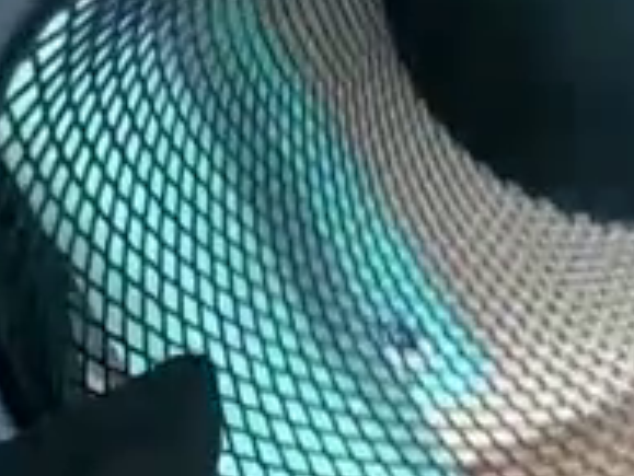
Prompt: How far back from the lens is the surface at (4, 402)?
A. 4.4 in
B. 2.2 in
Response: A

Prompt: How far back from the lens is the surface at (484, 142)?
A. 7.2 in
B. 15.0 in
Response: A

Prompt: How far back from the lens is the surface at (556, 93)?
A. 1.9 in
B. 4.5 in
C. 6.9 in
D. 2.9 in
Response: C

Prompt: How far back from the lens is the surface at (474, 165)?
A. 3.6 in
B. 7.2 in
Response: B

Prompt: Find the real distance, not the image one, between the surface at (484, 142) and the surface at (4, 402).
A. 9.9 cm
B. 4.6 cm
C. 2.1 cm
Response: A

